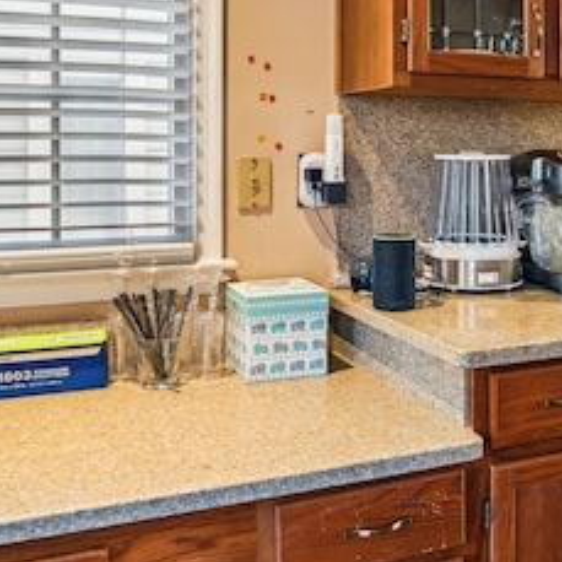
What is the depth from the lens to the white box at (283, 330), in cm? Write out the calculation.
Edges: (277, 278), (277, 380)
Real size parallel to the image plane ≈ 21.4 cm
Apparent size = 380 − 278 = 102 px
Focal length ≈ 860 px
Distance from the camera = focal length × real size / apparent size = 860 × 21.4 / 102 = 180.4 cm
